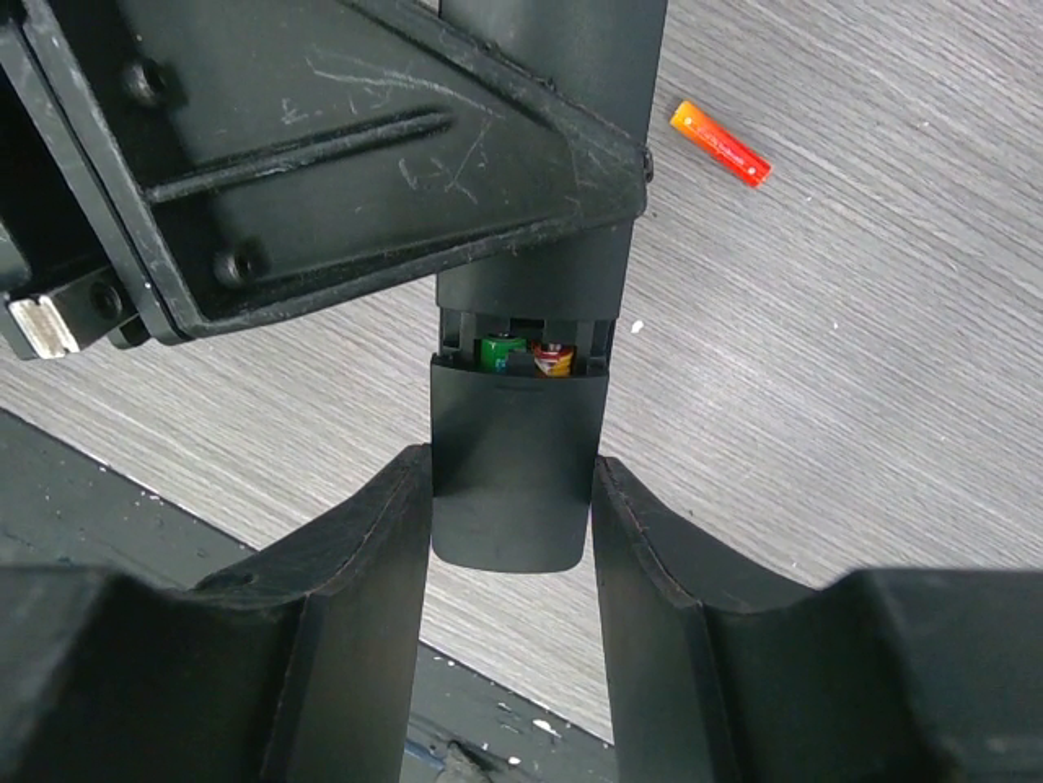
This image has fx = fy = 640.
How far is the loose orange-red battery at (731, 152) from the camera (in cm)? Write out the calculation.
Physical span ~ 4.3 cm
Edges: (676, 110), (765, 179)
Span in pixels = sqrt((765 - 676)**2 + (179 - 110)**2) = 113 px
Distance = focal length * physical span / span in pixels = 640 * 4.3 / 113 = 24.4 cm
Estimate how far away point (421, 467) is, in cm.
13.0
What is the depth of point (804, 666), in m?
0.043
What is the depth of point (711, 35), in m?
0.239
